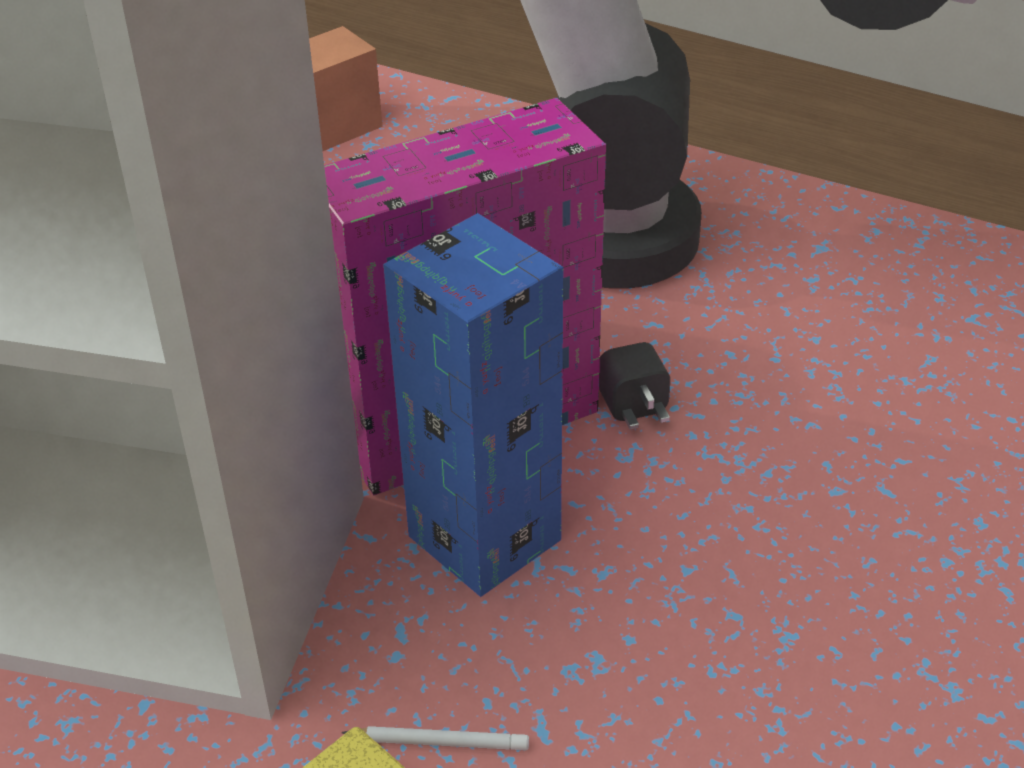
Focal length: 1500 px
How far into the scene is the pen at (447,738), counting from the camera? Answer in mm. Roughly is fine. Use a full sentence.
The camera sees the pen at (447,738) at a depth of 821 millimetres.
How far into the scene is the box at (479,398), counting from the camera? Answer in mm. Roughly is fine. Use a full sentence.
In this image, the depth of the box at (479,398) is roughly 801 millimetres.
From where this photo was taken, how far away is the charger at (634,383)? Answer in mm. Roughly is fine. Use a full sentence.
The distance between the lens and the charger at (634,383) is 997 millimetres.
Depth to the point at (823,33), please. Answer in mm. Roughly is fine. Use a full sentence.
The z-distance from the camera to the point at (823,33) is 3113 millimetres.
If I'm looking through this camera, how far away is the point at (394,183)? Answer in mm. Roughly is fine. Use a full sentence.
The estimated depth of the point at (394,183) from the camera is 854 millimetres.
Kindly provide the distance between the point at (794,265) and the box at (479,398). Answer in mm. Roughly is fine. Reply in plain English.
Straight-line distance, the point at (794,265) to the box at (479,398): 428 millimetres.
